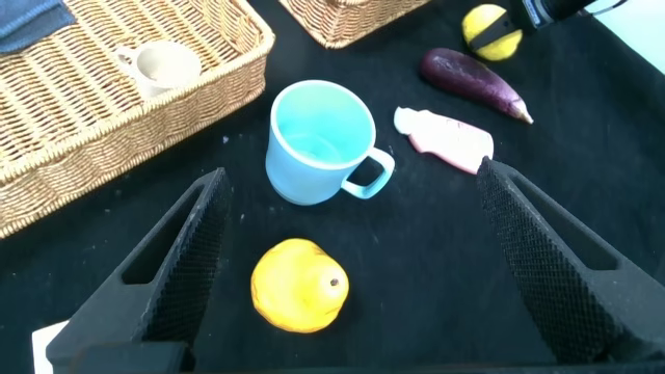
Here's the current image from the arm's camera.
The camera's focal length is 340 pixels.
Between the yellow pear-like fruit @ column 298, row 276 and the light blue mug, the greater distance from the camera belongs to the light blue mug.
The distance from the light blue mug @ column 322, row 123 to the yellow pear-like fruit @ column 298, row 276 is 14cm.
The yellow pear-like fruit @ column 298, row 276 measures 7cm across.
